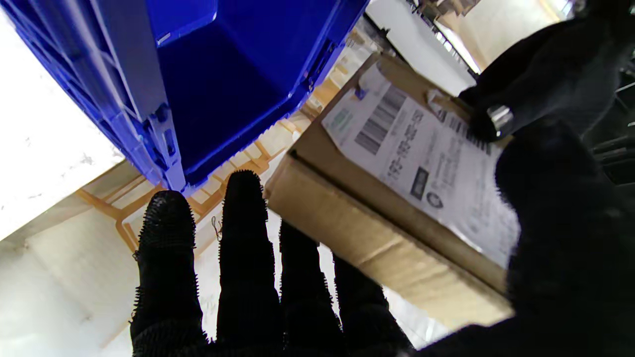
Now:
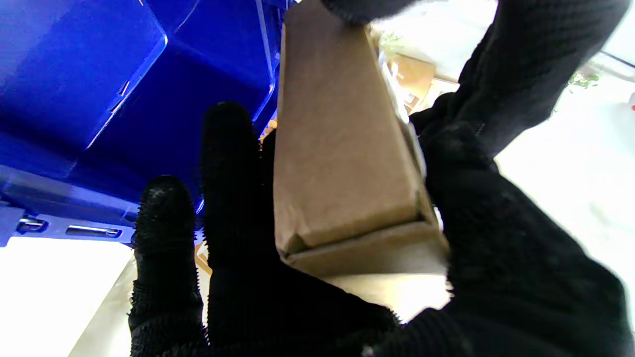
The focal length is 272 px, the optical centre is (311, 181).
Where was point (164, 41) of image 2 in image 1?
[213, 17]
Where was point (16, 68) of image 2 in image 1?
out of view
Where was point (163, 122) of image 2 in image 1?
[186, 81]
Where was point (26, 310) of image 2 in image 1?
out of view
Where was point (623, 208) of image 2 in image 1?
hidden
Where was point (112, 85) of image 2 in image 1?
[157, 30]
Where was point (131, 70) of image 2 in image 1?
[177, 26]
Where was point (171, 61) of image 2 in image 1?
[212, 35]
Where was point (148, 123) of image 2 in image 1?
[172, 76]
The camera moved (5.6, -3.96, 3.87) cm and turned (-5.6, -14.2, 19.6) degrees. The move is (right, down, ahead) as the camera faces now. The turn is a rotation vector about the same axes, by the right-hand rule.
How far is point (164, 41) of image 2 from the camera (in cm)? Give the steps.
In image 1: (213, 17)
Lens distortion: small
Corrected for the turn = (213, 17) rotated by (5.6, 14.2, -19.6) degrees = (228, 25)
Parallax in x = 228 - 164 = 64 px
Pixels from centre = 228 - 311 = -83 px
Depth = (focal length * move right - pixels from centre * move ahead) / parallax = (272 * 5.6 - (-83) * 3.87) / 64 = (1523.2 - (-321.21)) / 64 = 1844.41 / 64 = 28.8 cm
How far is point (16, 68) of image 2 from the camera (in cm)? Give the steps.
In image 1: out of view, so can't triangulate
Depth ≈ 18.5 cm
